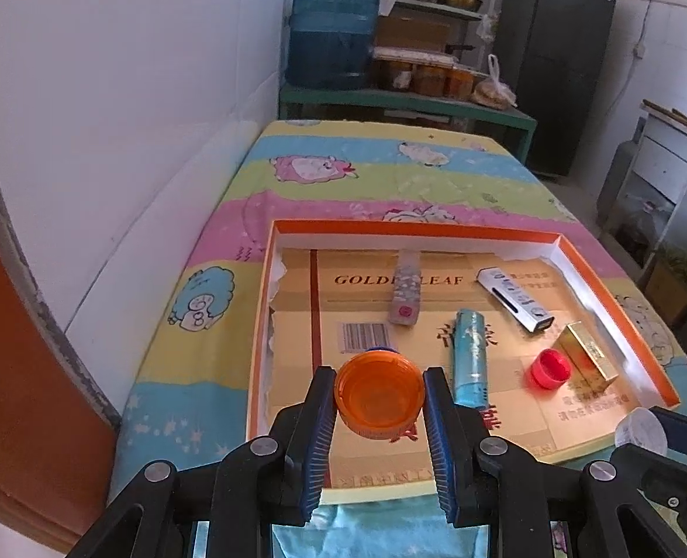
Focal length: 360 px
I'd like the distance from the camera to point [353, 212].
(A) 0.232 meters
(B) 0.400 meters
(B) 0.400 meters

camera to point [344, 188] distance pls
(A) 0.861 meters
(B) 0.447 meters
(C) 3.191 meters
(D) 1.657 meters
(B) 0.447 meters

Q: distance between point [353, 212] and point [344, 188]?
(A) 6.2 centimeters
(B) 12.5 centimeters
(A) 6.2 centimeters

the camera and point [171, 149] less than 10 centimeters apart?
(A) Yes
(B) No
(B) No

